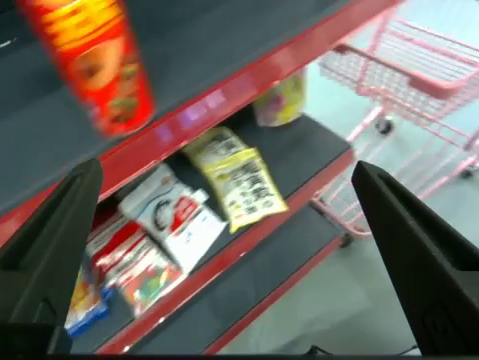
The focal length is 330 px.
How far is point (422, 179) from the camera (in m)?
1.251
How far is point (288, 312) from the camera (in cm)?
106.8
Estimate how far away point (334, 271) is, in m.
1.119
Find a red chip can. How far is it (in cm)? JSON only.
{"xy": [82, 29], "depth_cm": 25.7}
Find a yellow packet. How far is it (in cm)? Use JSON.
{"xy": [250, 200], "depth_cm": 73.7}
